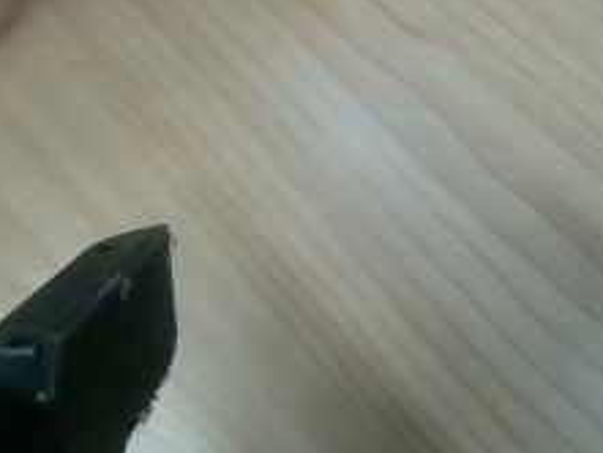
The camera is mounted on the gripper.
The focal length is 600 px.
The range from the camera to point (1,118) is 174 millimetres.
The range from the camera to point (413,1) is 178 millimetres.
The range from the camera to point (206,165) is 164 millimetres.
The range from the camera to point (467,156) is 158 millimetres.
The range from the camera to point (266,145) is 164 millimetres.
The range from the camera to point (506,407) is 135 millimetres.
